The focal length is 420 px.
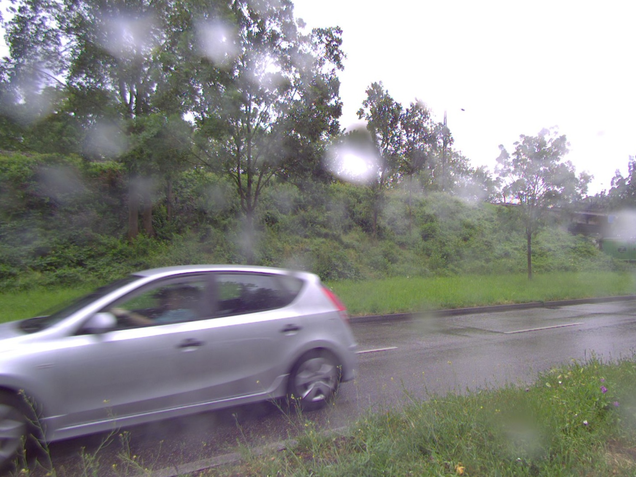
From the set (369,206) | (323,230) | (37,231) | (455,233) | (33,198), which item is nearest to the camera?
(37,231)

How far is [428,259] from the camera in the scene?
21540 mm

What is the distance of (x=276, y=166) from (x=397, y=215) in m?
15.7

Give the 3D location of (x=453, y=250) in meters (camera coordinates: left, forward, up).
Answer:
(-7.52, 22.69, -0.63)

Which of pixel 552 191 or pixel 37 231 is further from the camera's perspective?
pixel 552 191

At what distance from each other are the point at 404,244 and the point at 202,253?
12.0 meters

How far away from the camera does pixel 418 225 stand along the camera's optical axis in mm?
26316

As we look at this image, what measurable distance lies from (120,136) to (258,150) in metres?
3.82

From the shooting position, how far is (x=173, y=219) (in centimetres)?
1943

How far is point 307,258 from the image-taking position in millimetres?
18434

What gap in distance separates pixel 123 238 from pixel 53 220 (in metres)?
2.71

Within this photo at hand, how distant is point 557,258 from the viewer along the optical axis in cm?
2628

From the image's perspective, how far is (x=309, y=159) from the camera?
1193 cm

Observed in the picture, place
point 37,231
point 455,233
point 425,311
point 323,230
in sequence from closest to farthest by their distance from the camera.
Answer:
point 425,311
point 37,231
point 323,230
point 455,233

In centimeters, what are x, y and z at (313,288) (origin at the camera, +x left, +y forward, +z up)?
(6, 601, -69)

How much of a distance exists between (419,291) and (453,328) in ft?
5.33

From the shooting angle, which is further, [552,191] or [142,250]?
[552,191]

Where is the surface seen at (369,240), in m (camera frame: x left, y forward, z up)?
(-2.94, 23.41, -0.12)

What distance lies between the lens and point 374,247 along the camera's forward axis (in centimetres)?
2171

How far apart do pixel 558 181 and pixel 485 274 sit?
559cm

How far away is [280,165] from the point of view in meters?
13.1

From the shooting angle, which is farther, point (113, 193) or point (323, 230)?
point (323, 230)

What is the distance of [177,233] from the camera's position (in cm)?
1818
